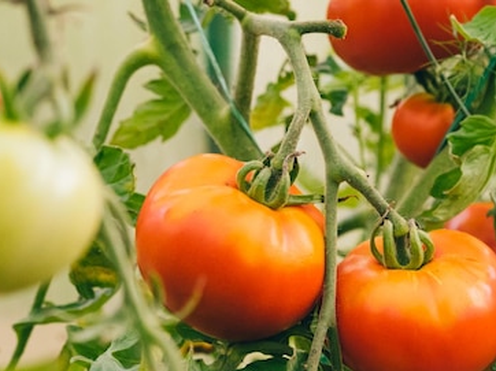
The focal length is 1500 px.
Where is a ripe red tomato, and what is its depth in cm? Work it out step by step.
Pixel: (228, 252)
Edges: (148, 193), (307, 312)
Size in pixels = √((307 - 148)² + (312 - 193)²) = 199 px
True size ≈ 7.9 cm
Distance = focal length · true size / size in pixels = 1500 · 7.9 / 199 = 59.5 cm
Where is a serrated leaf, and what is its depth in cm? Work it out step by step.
Pixel: (154, 117)
Edges: (115, 145), (180, 95)
Size in pixels = √((180 - 115)² + (145 - 95)²) = 82 px
True size ≈ 4.6 cm
Distance = focal length · true size / size in pixels = 1500 · 4.6 / 82 = 84.1 cm
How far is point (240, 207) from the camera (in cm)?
59.5
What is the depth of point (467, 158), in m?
0.688
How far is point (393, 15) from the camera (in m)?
0.756
